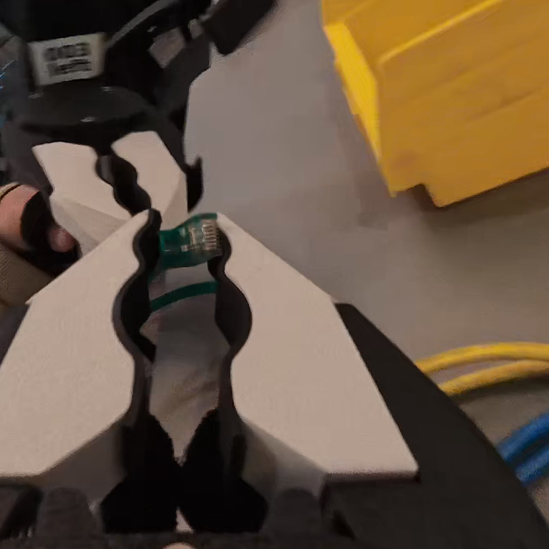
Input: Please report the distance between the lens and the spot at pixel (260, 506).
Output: It's 0.203 metres away.
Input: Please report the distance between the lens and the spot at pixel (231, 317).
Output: It's 0.105 metres away.
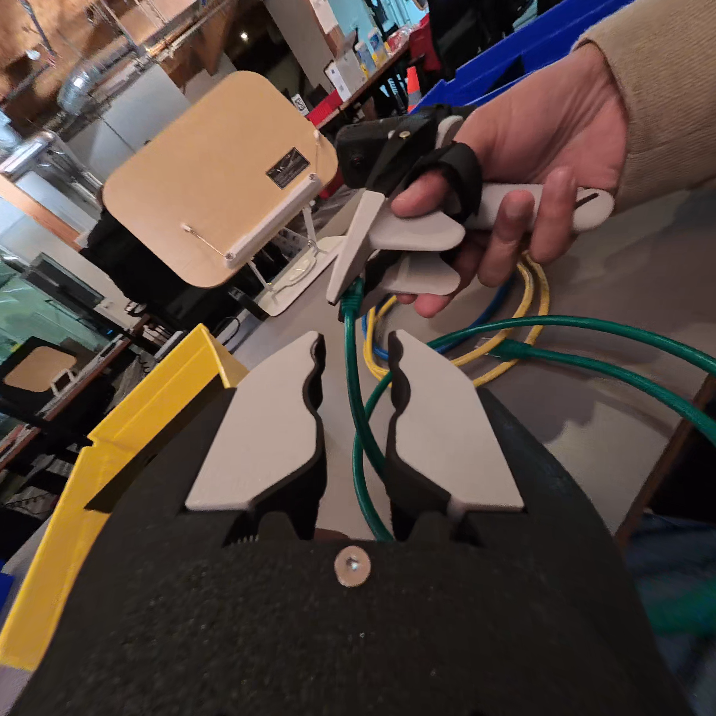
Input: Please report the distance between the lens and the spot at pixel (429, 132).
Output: It's 0.171 metres away.
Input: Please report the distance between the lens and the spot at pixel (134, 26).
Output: It's 3.862 metres away.
